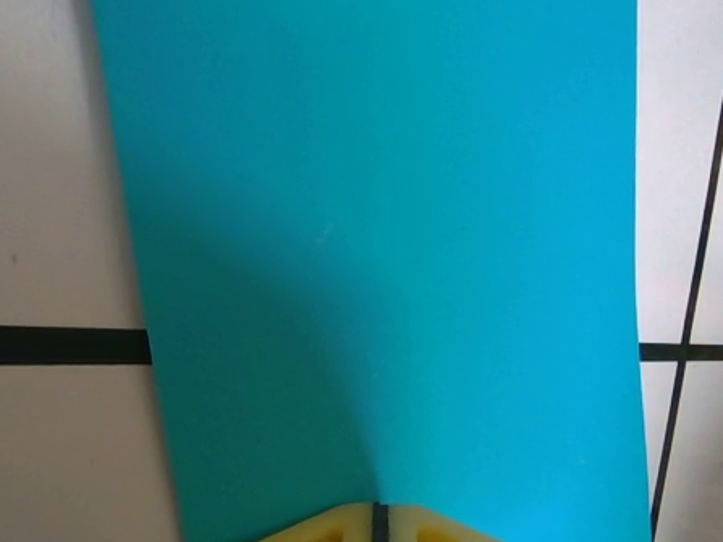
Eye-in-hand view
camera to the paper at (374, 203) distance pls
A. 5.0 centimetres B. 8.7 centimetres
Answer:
B.
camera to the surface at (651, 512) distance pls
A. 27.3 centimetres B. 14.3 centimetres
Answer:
B.
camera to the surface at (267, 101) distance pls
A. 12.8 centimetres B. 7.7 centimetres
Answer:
B.
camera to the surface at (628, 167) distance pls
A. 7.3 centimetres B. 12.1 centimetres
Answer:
B.
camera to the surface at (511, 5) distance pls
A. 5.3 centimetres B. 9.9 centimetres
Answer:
B.
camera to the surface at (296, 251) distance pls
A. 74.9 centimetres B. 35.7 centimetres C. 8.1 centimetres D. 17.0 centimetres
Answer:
C.
